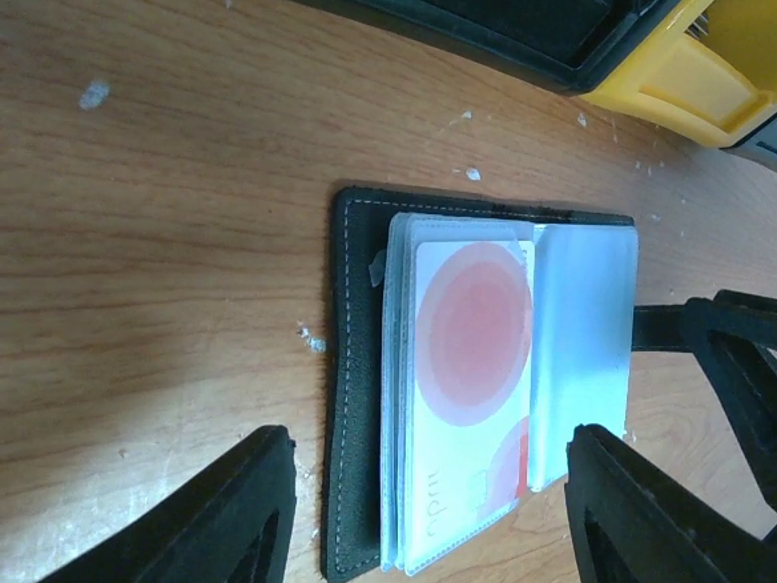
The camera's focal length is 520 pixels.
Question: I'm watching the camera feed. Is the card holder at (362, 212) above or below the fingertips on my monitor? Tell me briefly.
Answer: In the photo, the card holder at (362, 212) is above the fingertips.

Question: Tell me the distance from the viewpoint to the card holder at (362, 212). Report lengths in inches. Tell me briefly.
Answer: Roughly 5.3 in from the viewpoint.

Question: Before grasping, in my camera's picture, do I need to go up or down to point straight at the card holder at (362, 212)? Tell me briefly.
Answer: Looks like up.

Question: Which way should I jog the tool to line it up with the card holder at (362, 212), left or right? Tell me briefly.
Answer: Going by the photo, left.

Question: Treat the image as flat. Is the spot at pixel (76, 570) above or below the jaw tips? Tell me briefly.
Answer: The spot at pixel (76, 570) appears below the jaw tips in the image.

